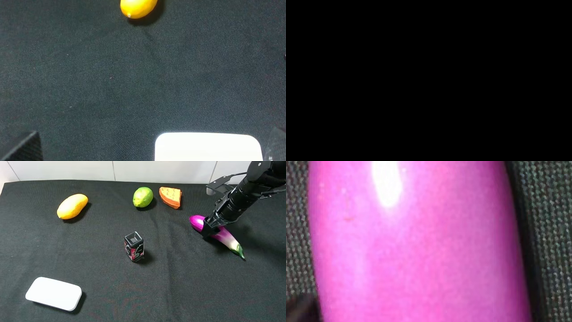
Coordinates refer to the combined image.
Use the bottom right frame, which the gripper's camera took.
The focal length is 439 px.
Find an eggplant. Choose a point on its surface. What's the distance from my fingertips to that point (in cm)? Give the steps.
Where the fingertips would meet: pixel (457, 318), depth ≈ 12.0 cm
Eggplant: pixel (418, 237), depth ≈ 8.5 cm
Forward = object depth - fingertip depth = 8.5 - 12.0 = -3.5 cm
Right of the fingertips ≈ -0.8 cm
Down from the fingertips ≈ -2.4 cm
Total distance = sqrt(forward^2 + right^2 + down^2) = sqrt((-3.5)^2 + (-0.8)^2 + (-2.4)^2) = 4.3 cm
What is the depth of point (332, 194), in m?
0.090
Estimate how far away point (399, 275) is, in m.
0.086
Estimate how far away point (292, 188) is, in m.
0.127
